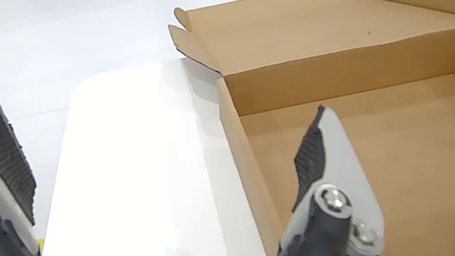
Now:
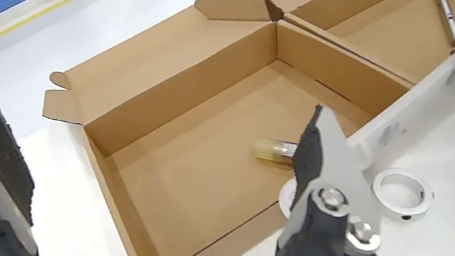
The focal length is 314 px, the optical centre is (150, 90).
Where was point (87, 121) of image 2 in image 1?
[227, 71]
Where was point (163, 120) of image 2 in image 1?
[306, 97]
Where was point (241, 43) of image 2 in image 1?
[437, 37]
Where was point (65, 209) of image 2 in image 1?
[173, 159]
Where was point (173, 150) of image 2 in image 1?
hidden
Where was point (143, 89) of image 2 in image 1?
[302, 55]
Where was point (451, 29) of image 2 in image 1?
out of view
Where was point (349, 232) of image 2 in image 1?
on the gripper
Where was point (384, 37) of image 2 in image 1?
out of view
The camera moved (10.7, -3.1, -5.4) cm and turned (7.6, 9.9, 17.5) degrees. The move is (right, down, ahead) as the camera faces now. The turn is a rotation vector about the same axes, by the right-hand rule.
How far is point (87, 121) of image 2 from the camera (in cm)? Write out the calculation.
Match in image 1: (227, 71)
Lens distortion: small
Corrected for the turn = (227, 71) rotated by (-7.6, -9.9, -17.5) degrees = (169, 99)
Shift in x = 169 - 87 = 82 px
Pixels from centre = 169 - 150 = 19 px
Depth = (focal length × move right - pixels from centre × move ahead) / shift = (314 × 10.7 - 19 × (-5.4)) / 82 = (3359.8 - (-102.6)) / 82 = 3462.4 / 82 = 42.2 cm
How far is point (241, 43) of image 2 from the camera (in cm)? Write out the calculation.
Match in image 1: (437, 37)
Lens distortion: too large to triangulate
Depth ≈ 45.6 cm
